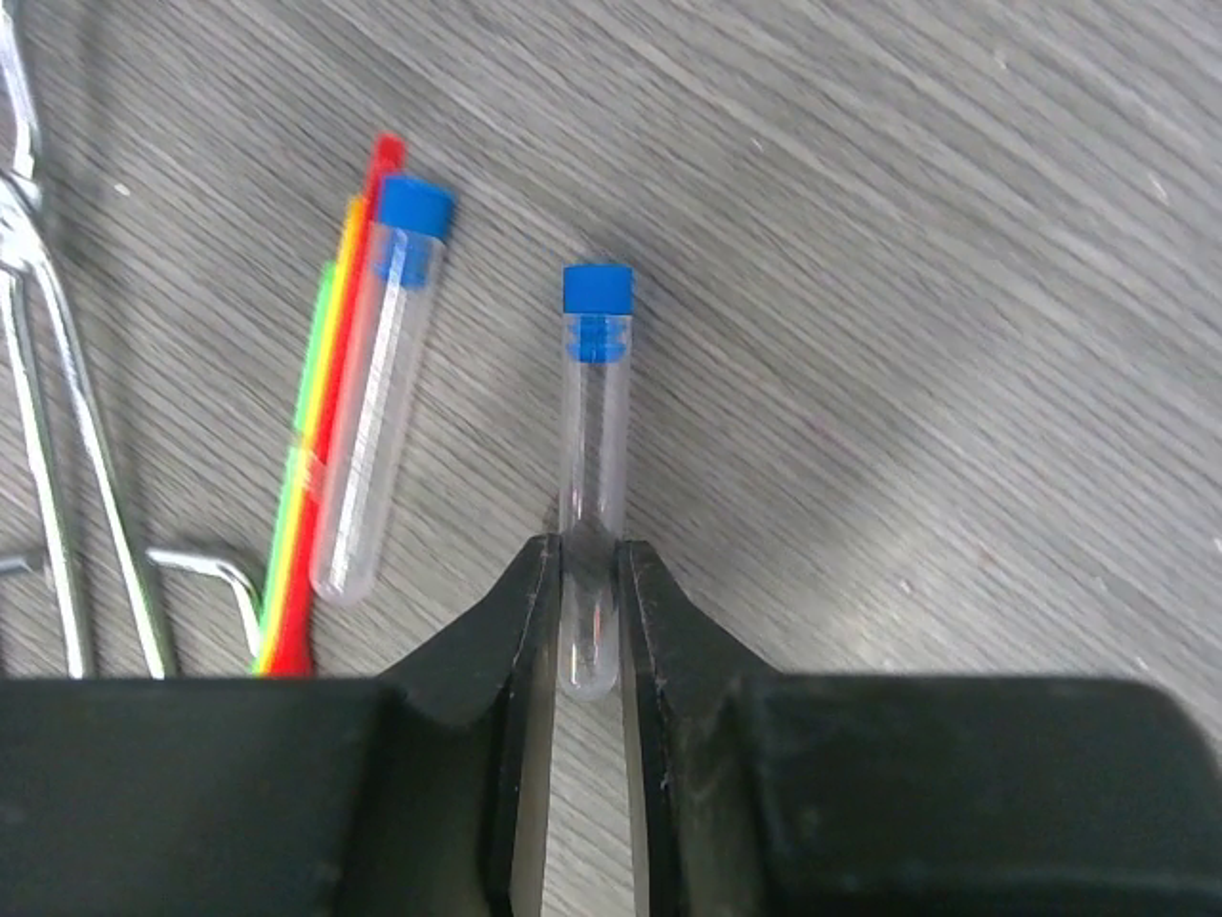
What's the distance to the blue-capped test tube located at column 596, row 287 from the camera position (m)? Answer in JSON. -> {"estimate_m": 0.132}
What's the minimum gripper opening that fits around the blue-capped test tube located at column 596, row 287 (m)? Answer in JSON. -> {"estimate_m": 0.012}
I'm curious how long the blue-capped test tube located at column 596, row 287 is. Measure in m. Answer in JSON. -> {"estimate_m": 0.086}
